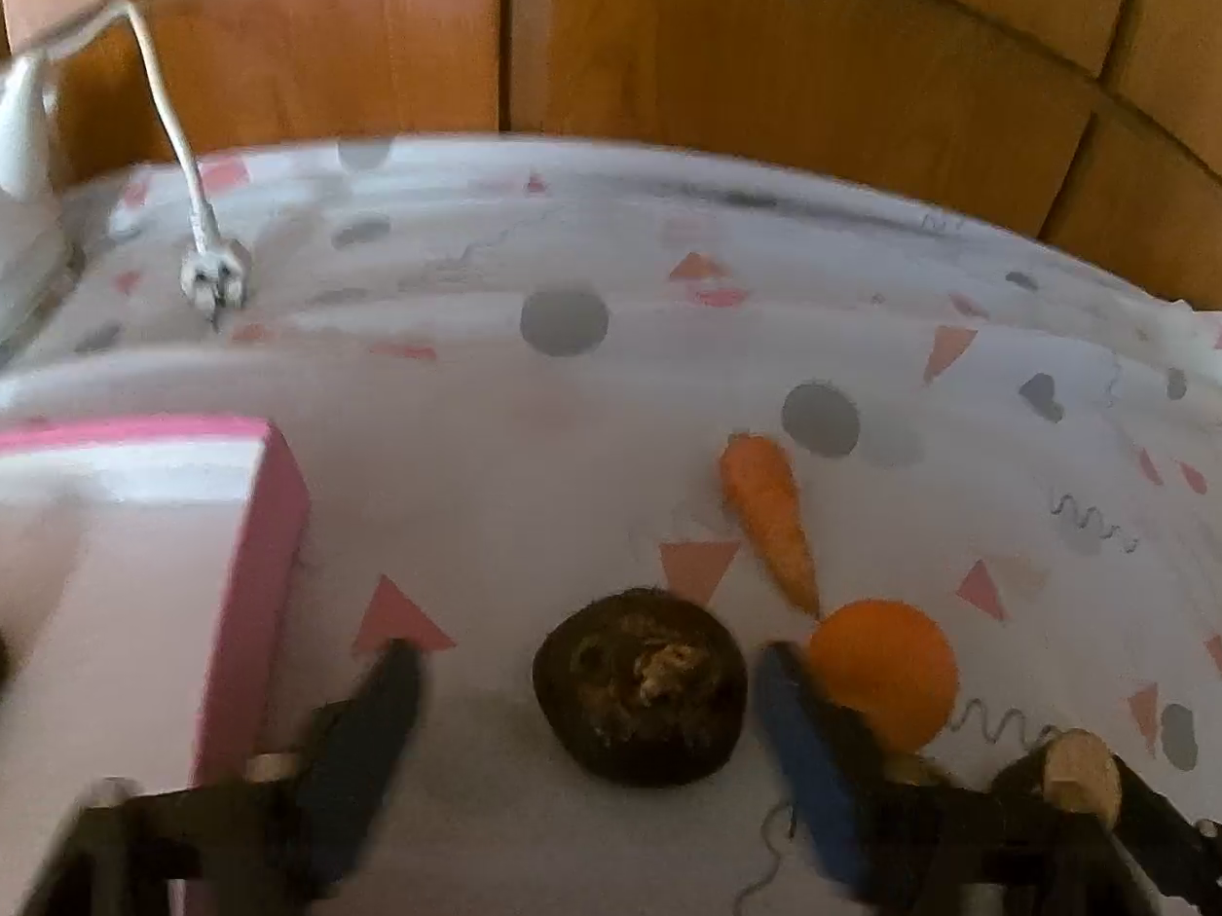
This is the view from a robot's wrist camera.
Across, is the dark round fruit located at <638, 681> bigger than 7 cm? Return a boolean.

False

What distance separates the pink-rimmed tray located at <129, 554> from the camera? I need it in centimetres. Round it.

14 cm

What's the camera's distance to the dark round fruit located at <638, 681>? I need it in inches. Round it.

5 in

